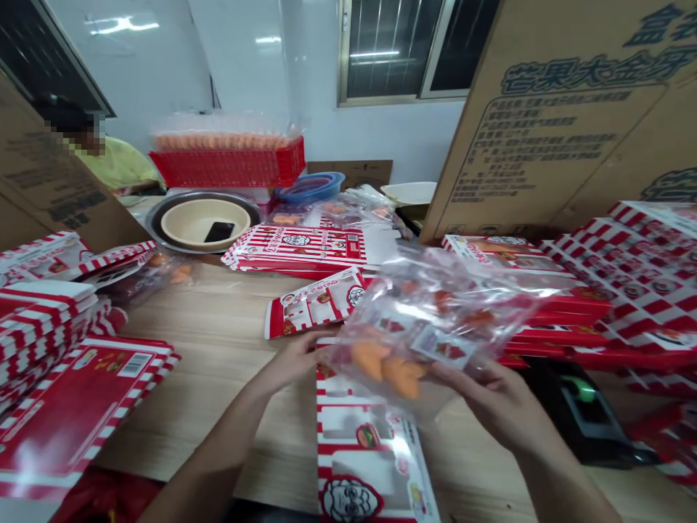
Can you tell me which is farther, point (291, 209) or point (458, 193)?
point (291, 209)

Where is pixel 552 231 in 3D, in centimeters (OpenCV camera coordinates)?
(35.9, -7.1, 47.5)

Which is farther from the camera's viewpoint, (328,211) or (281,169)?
(328,211)

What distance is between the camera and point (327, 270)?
58.3cm

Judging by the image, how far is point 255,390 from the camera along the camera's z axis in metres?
0.254

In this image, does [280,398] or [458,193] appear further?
[458,193]

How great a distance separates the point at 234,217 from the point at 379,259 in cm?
54.3

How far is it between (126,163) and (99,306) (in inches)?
48.31

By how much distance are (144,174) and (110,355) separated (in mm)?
1502

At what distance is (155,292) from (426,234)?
67.4 cm

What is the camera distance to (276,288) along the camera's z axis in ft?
1.938

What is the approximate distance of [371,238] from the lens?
71.2 cm

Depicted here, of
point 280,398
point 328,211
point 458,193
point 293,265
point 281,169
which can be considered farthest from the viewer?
point 328,211

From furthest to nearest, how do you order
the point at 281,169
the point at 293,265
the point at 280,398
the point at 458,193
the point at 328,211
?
the point at 328,211 → the point at 281,169 → the point at 293,265 → the point at 458,193 → the point at 280,398

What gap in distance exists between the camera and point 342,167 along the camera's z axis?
1.918 meters

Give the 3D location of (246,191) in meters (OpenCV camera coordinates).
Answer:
(-0.376, -0.343, 0.791)

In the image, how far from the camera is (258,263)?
554mm

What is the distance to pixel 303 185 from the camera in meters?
1.022

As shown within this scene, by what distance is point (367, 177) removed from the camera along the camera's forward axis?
1.765m

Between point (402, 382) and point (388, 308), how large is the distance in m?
0.103

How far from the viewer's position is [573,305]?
0.314 meters

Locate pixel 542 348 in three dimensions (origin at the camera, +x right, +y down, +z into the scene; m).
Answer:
(0.264, 0.160, 0.367)

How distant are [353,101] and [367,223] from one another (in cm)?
151.7
